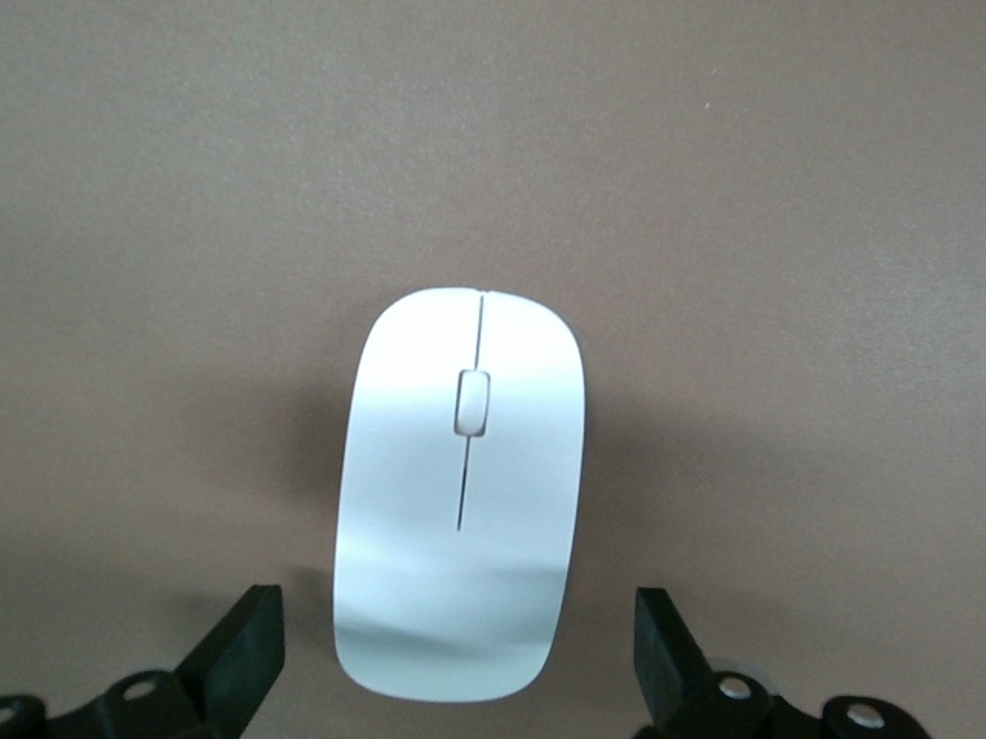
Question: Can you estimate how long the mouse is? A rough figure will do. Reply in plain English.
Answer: It comes to about 4 inches.

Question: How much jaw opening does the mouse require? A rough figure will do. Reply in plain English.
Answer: Around 2 inches across.

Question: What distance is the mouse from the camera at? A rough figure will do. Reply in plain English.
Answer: Close to 6 inches.

